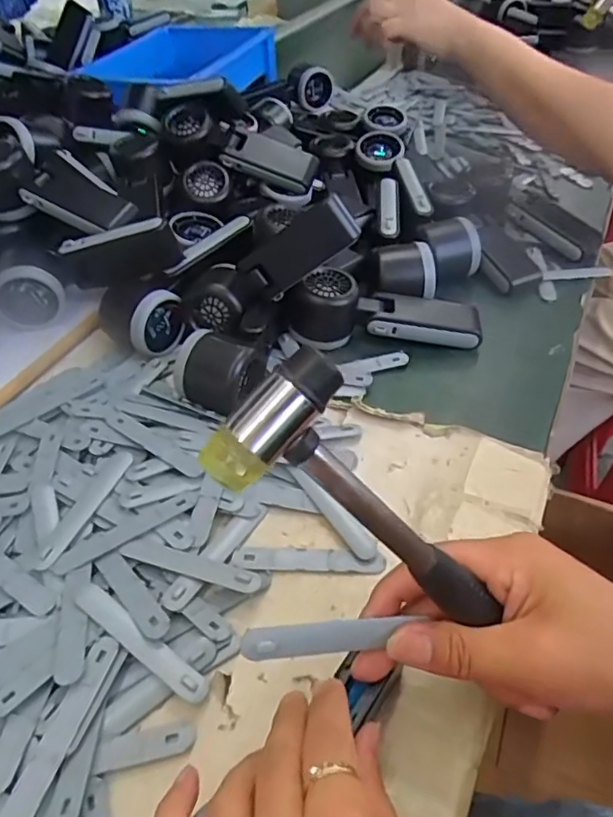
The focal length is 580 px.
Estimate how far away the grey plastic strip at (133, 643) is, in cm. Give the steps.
Edge pixels: (79, 590), (204, 698)
True size ≈ 9.2 cm
Size in the image = √((204 - 79)² + (698 - 590)²) = 165 px
Depth = focal length · true size / size in the image = 580 · 9.2 / 165 = 32.3 cm
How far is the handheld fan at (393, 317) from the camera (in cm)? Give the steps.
Edge pixels: (286, 309), (476, 309)
True size ≈ 16.8 cm
Size in the image = 476 - 286 = 190 px
Depth = focal length · true size / size in the image = 580 · 16.8 / 190 = 51.3 cm
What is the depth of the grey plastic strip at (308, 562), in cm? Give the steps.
Edge pixels: (231, 558), (385, 562)
True size ≈ 9.9 cm
Size in the image = √((385 - 231)² + (562 - 558)²) = 154 px
Depth = focal length · true size / size in the image = 580 · 9.9 / 154 = 37.3 cm
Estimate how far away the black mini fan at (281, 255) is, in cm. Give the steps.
Edge pixels: (193, 321), (348, 211)
True size ≈ 16.1 cm
Size in the image = √((348 - 193)² + (321 - 211)²) = 190 px
Depth = focal length · true size / size in the image = 580 · 16.1 / 190 = 49.1 cm
